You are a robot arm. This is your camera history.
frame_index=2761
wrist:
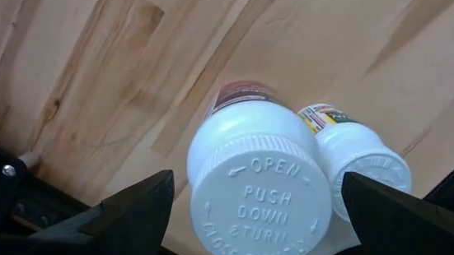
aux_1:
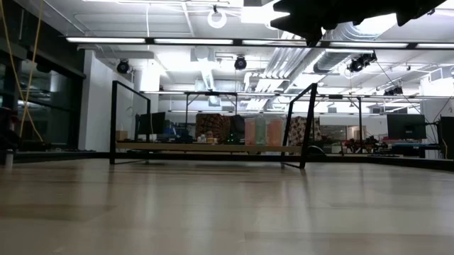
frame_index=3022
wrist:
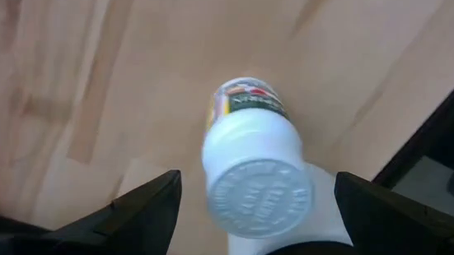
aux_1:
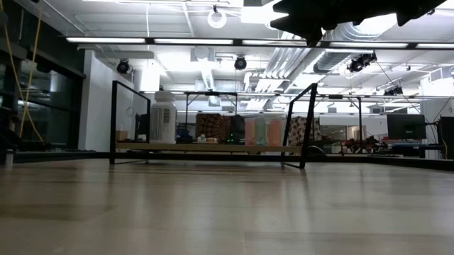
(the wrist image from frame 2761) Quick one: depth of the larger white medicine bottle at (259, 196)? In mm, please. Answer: 121mm
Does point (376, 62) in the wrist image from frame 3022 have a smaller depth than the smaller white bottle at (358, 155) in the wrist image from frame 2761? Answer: no
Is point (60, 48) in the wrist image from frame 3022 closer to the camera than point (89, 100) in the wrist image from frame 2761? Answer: yes
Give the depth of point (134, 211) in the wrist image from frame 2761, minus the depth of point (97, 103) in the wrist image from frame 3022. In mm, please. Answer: -140mm
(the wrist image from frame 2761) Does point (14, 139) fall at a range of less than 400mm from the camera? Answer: yes
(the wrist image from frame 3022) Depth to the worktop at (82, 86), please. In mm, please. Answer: 205mm
